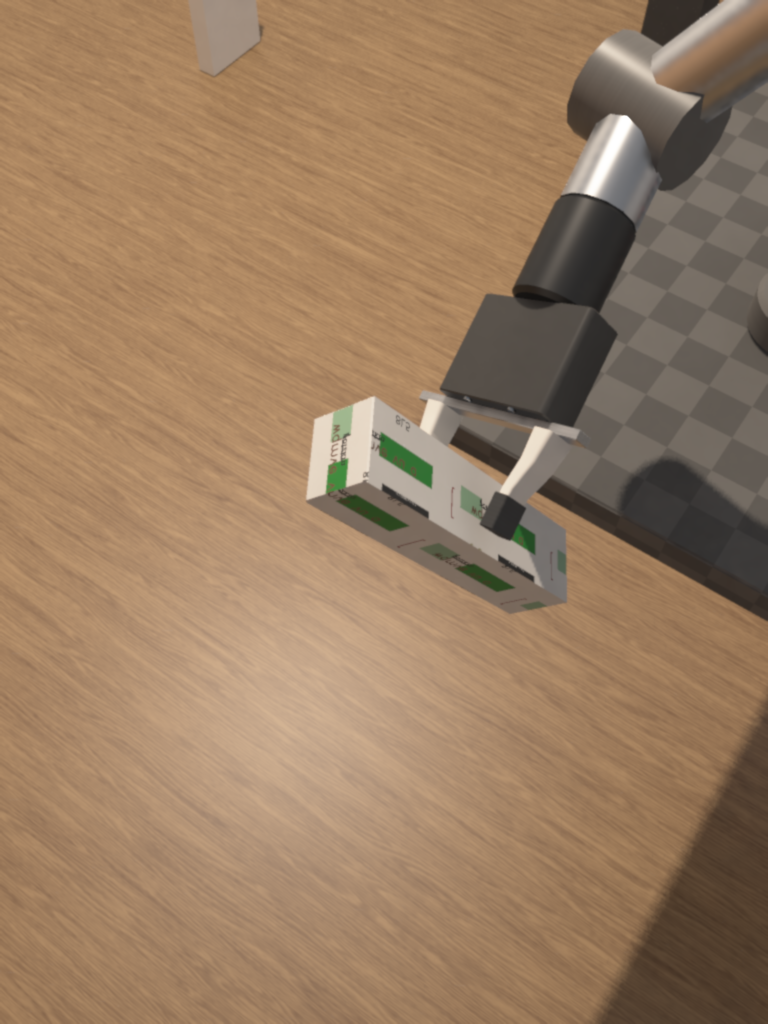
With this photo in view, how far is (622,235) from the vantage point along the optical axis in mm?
558

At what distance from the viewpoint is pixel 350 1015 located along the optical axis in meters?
1.26

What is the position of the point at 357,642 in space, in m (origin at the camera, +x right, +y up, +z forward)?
(-0.040, -0.196, 1.526)

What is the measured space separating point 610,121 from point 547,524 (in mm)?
231

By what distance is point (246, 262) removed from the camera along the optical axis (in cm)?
195.1

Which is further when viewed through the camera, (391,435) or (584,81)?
(584,81)

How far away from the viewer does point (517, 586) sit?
586mm

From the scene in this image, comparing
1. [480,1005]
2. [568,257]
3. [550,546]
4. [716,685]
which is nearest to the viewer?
[568,257]

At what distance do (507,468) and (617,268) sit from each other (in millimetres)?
220

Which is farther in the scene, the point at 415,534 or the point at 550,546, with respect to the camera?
the point at 550,546

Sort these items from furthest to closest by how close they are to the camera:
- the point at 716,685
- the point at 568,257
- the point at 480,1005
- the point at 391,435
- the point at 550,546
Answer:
1. the point at 716,685
2. the point at 480,1005
3. the point at 550,546
4. the point at 568,257
5. the point at 391,435

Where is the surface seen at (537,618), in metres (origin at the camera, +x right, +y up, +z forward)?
(0.234, -0.163, 1.549)

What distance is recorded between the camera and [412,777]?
1.42 metres

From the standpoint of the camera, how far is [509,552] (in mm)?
566

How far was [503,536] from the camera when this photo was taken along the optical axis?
538mm

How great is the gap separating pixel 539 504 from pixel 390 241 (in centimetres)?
65.6

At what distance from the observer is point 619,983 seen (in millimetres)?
1278

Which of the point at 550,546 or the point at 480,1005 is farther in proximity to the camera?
the point at 480,1005

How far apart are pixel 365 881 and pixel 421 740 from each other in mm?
208

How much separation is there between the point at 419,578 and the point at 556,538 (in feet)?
3.21

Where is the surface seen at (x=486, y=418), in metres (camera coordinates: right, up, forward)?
(0.058, 0.053, 0.572)

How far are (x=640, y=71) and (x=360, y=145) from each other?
1.68 metres

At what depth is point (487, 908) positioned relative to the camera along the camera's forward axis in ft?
4.35
